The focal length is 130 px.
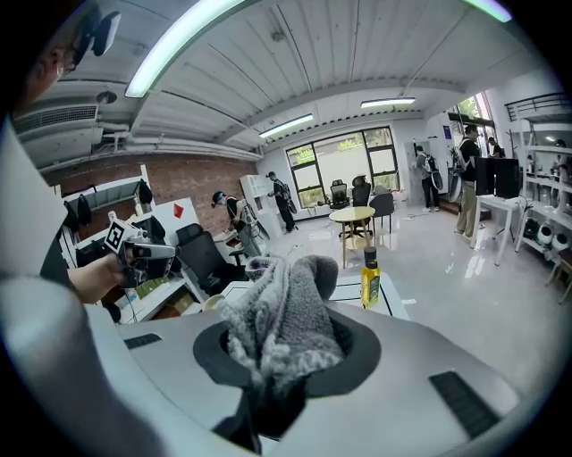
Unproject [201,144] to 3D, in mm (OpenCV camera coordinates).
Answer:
(-1729, -1738, 2167)

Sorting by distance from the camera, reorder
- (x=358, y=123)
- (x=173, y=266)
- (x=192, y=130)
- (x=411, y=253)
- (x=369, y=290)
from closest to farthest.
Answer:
(x=369, y=290), (x=173, y=266), (x=411, y=253), (x=192, y=130), (x=358, y=123)

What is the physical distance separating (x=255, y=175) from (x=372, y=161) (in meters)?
3.972

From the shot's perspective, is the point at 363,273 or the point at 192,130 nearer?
the point at 363,273

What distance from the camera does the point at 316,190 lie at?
4.776 m

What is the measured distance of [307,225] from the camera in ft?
13.967

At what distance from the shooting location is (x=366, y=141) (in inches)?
145.96

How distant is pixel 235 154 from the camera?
336.1cm

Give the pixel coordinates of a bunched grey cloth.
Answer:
(281, 326)

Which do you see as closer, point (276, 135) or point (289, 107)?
point (289, 107)

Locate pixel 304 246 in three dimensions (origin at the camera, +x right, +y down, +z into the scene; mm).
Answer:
(349, 345, 2884)

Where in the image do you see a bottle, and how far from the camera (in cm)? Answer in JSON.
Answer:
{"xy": [368, 279], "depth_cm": 35.1}

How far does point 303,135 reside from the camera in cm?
387.2

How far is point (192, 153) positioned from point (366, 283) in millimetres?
3368

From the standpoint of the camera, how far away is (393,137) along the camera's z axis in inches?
127.76

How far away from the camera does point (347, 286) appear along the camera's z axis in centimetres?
50.5

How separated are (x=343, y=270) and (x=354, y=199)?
112.9 cm

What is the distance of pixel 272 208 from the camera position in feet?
14.861

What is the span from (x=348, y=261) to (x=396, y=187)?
13.169 feet
